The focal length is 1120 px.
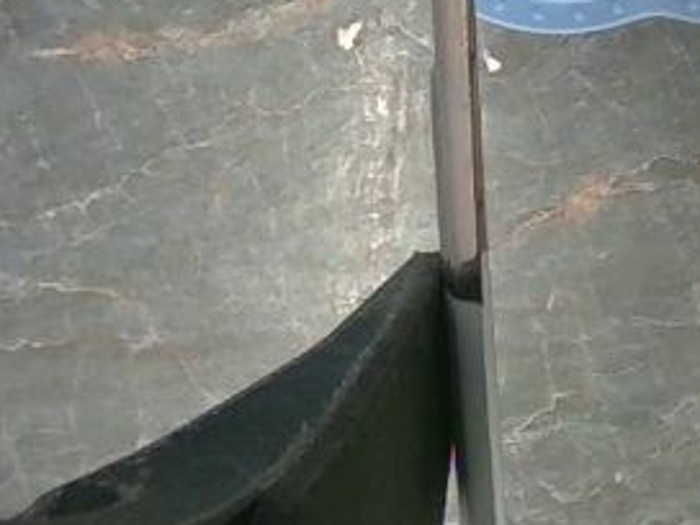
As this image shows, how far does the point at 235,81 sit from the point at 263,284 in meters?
0.070

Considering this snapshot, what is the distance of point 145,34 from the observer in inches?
15.24

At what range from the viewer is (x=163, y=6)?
38.3 centimetres

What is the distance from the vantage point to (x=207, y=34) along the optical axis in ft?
1.258

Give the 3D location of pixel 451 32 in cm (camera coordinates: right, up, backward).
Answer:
(1.6, 3.6, -17.4)

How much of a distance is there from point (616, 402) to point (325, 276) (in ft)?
0.366

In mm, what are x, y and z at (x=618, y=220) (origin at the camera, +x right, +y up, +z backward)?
(92, 14, -378)

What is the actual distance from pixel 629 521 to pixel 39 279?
22.2cm

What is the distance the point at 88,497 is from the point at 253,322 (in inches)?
12.92

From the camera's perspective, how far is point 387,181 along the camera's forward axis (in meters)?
0.388

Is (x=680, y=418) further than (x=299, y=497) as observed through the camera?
Yes

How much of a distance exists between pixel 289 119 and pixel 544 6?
0.315ft

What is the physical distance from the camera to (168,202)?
0.402m

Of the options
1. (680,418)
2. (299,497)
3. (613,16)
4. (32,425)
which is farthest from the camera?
(32,425)

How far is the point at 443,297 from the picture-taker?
13.1cm

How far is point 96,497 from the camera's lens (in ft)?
0.269

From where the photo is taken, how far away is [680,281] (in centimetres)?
38.1

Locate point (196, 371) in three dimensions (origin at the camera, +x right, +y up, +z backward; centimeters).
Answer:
(-5.0, -3.7, -41.9)

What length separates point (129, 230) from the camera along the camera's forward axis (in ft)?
1.337

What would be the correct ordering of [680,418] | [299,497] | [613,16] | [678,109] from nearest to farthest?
1. [299,497]
2. [613,16]
3. [678,109]
4. [680,418]

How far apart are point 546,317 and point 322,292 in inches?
3.05

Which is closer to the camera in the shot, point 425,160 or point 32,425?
point 425,160

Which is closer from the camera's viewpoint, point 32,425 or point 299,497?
point 299,497
